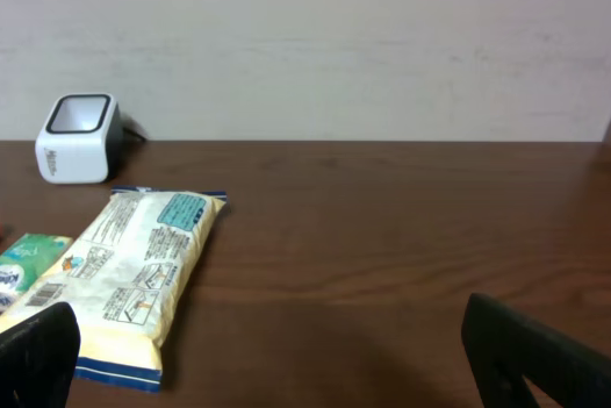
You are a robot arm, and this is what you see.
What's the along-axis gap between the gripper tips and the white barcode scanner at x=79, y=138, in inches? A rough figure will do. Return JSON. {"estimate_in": 15}
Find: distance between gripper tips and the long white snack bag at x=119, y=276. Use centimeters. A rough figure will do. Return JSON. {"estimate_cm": 23}
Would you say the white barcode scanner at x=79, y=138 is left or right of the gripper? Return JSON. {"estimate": "left"}
